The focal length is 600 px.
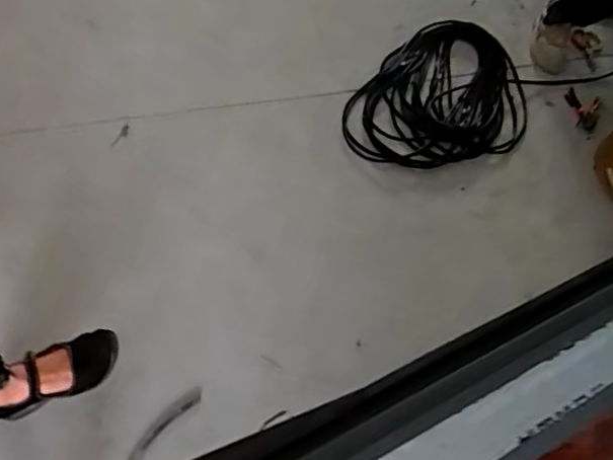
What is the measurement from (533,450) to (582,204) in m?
1.266

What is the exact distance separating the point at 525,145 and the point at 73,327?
3.770 ft

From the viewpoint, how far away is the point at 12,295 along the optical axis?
127.3cm

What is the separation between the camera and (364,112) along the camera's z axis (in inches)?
60.05

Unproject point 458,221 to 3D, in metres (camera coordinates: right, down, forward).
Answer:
(0.353, -0.020, 1.388)

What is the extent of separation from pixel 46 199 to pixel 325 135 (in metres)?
0.657

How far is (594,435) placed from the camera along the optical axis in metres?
0.366

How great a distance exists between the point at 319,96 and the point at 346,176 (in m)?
0.258

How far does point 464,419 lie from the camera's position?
0.260 metres

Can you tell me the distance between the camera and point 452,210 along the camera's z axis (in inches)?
55.18

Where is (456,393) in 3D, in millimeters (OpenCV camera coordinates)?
(68, 74, 269)

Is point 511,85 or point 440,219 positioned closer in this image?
point 440,219

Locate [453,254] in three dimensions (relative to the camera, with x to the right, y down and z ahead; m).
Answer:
(0.328, 0.055, 1.336)

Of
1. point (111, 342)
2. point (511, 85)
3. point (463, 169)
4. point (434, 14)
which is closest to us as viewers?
point (111, 342)

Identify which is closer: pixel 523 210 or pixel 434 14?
pixel 523 210

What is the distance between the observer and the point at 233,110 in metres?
1.427

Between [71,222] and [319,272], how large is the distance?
56.3cm

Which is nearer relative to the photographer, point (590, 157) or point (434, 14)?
point (590, 157)

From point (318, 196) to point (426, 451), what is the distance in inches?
43.55

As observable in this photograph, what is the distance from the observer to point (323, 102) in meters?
1.496

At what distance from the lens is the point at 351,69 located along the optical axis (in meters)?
1.588

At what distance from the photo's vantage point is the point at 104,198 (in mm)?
1345

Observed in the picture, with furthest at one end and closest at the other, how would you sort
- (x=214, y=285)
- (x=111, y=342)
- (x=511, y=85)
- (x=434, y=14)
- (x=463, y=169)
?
(x=434, y=14) → (x=511, y=85) → (x=463, y=169) → (x=214, y=285) → (x=111, y=342)
